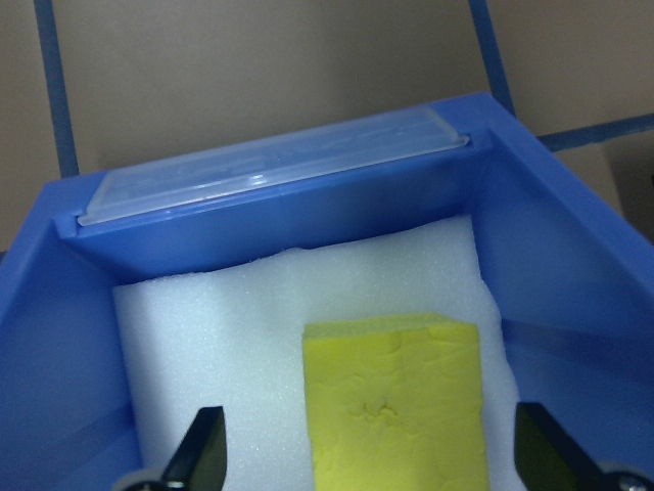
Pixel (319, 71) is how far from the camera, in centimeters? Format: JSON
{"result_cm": 26.0}

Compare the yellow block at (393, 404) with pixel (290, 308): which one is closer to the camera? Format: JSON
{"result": "yellow block at (393, 404)"}

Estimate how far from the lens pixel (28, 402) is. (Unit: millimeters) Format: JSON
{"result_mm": 151}

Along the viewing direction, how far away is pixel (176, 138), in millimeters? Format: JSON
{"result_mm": 257}

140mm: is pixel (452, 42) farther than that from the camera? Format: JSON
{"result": true}

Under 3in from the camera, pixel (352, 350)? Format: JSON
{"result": false}

